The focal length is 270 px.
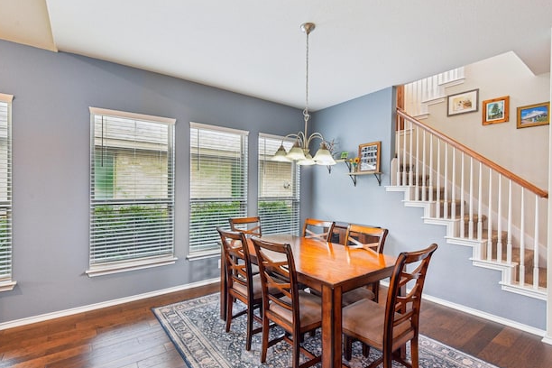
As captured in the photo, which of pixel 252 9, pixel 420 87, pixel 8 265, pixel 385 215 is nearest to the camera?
pixel 252 9

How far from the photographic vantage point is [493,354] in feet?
7.41

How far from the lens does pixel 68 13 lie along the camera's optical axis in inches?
89.2

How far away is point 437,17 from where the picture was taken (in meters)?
2.25

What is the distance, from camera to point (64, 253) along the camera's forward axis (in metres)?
2.88

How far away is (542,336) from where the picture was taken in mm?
2495

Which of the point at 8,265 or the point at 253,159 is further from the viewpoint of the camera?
the point at 253,159

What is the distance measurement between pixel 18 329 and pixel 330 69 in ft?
13.9

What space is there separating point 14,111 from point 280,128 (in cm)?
328

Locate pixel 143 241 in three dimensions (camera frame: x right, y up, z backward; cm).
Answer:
(-163, -70, -332)

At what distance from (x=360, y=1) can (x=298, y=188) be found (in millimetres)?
3196

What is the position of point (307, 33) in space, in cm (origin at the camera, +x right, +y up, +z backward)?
(28, 138, -249)

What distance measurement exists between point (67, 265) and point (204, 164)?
1900mm

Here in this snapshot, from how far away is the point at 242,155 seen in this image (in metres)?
4.15

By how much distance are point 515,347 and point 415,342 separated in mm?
1265

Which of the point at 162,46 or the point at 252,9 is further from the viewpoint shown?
the point at 162,46

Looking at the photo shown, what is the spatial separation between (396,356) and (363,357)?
36 cm

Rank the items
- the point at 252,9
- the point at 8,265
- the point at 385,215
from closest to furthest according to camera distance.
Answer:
the point at 252,9, the point at 8,265, the point at 385,215

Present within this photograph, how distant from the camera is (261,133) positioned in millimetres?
4337

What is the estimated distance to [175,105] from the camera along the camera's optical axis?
3.55 meters

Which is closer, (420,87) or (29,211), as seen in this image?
(29,211)

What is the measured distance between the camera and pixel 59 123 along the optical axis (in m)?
2.86

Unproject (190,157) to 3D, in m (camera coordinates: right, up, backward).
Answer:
(-1.15, 0.36, -3.66)
